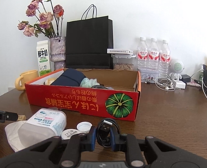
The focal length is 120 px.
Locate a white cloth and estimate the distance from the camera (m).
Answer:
(13, 132), 0.181 m

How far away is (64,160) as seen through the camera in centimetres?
5.2

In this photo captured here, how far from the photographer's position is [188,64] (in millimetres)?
574

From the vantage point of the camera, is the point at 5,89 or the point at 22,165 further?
the point at 5,89

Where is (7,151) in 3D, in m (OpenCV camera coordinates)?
(-0.184, 0.119, 0.140)

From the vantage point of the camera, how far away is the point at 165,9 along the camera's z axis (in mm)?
521

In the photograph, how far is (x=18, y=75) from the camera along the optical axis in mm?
971

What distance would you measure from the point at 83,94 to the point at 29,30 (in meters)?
0.587

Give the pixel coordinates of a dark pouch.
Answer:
(69,79)

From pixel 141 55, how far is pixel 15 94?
0.651 m

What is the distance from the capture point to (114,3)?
1.952 ft

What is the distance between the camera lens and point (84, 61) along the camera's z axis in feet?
2.070

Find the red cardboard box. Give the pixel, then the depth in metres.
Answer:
[86,103], 0.265 metres

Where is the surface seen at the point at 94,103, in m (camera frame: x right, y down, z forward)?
(-0.020, 0.042, 0.259)

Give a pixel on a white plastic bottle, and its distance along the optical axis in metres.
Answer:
(45, 126), 0.159 metres

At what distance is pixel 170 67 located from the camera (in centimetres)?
57.7

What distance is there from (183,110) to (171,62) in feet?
1.188

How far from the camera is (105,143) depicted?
0.389 ft

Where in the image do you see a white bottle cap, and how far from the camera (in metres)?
(83, 127), 0.218 metres

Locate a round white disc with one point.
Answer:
(69, 133)

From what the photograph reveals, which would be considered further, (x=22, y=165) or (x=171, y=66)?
(x=171, y=66)

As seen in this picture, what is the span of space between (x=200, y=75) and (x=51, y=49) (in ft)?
2.973

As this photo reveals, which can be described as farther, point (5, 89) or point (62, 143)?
point (5, 89)
